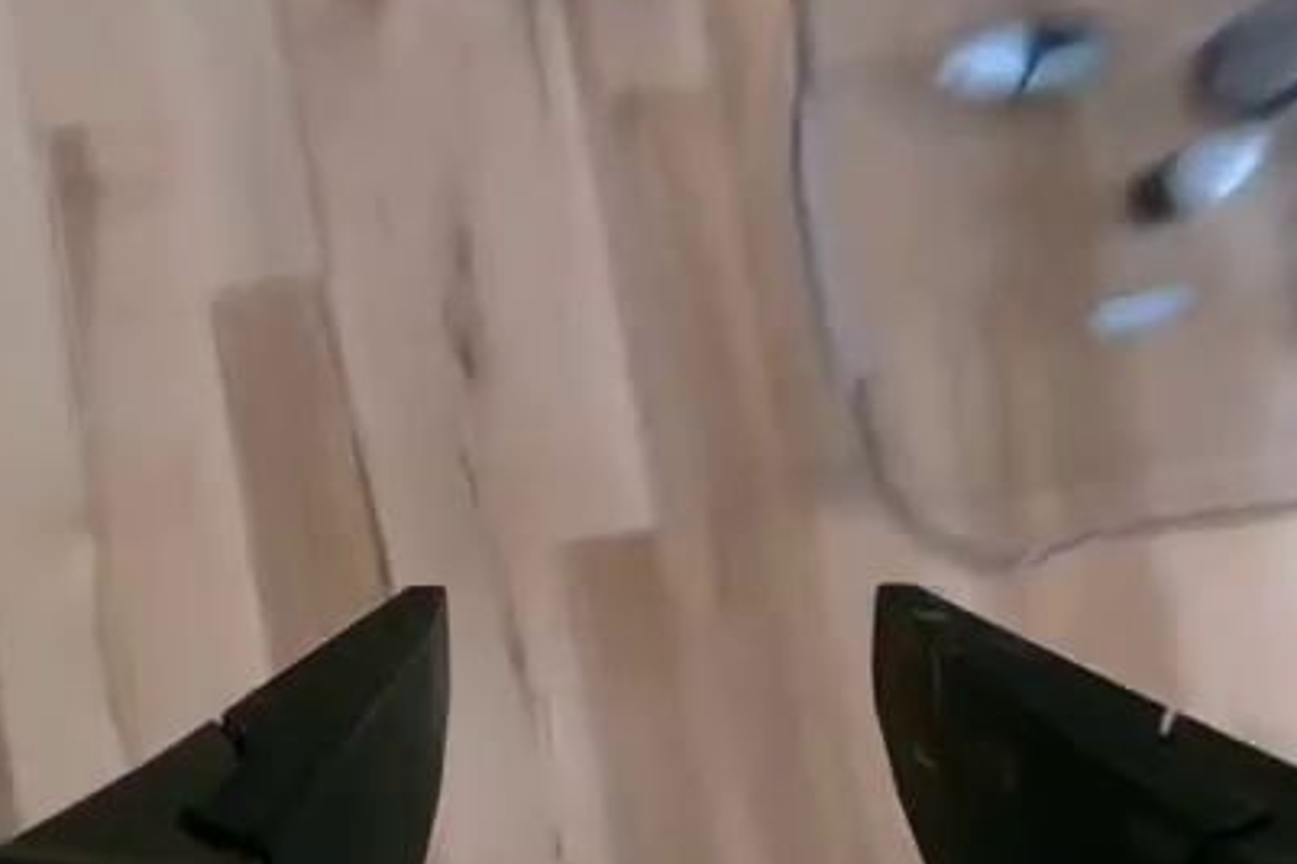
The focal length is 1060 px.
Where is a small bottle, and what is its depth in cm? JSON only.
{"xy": [1208, 173], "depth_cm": 31.6}
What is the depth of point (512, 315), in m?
0.358
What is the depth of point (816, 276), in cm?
35.4
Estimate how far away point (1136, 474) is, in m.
0.352
